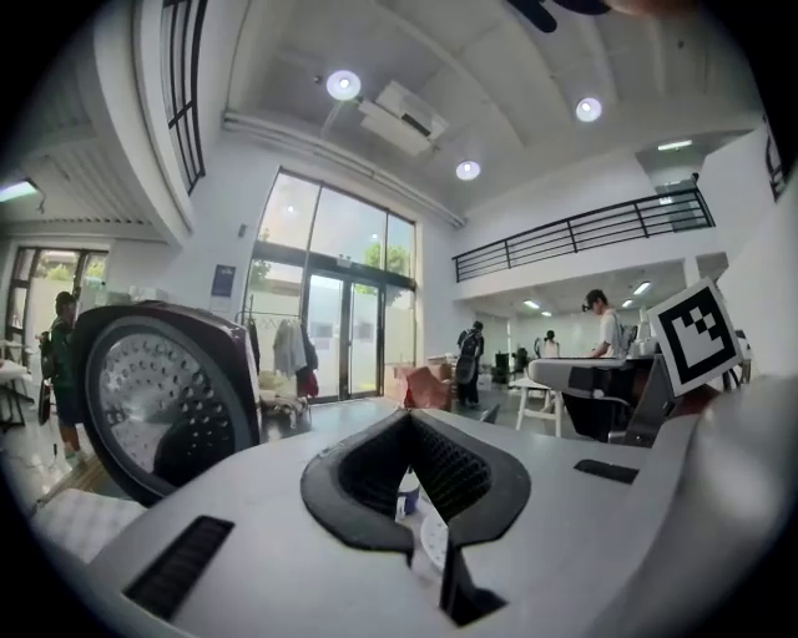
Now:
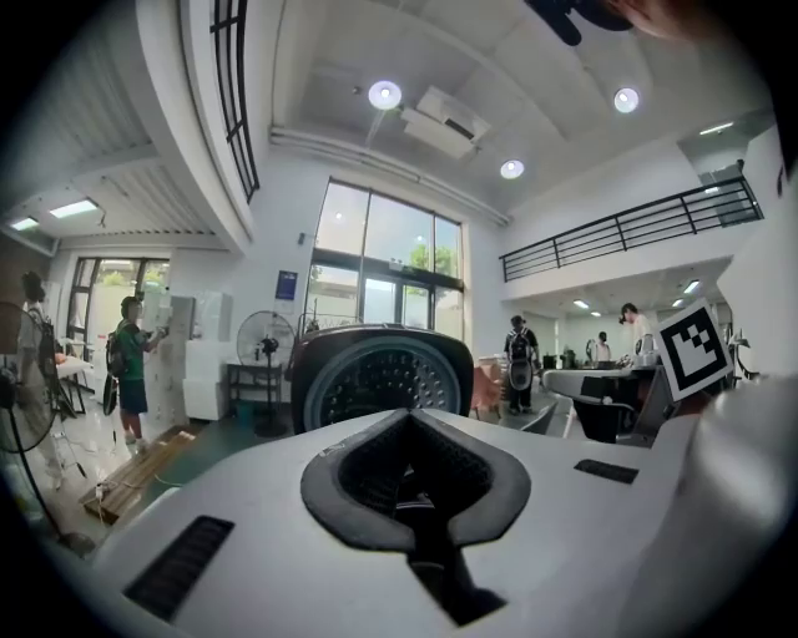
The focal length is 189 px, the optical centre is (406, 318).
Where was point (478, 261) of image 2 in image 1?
[430, 260]
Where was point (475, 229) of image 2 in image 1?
[429, 229]
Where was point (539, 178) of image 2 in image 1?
[495, 181]
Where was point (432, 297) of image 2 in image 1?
[382, 296]
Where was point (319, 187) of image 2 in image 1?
[268, 177]
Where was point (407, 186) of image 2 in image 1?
[360, 181]
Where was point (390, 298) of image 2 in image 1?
[337, 296]
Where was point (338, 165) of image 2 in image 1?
[290, 155]
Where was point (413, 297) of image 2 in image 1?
[364, 296]
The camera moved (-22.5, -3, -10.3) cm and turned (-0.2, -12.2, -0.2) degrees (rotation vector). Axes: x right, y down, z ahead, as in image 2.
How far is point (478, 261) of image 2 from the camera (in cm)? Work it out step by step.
Match in image 1: (430, 260)
Lens distortion: small
Without the rotation = (430, 260) rotated by (0.2, 12.2, 0.2) degrees = (473, 256)
Disparity in x = 473 - 478 = -5 px, too small to triangulate
Depth: about 457.5 cm
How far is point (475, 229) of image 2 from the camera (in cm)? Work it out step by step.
Match in image 1: (429, 229)
Lens distortion: small
Without the rotation = (429, 229) rotated by (0.2, 12.2, 0.2) degrees = (472, 224)
Disparity in y = 224 - 229 = -5 px, too small to triangulate
Depth: about 468.7 cm
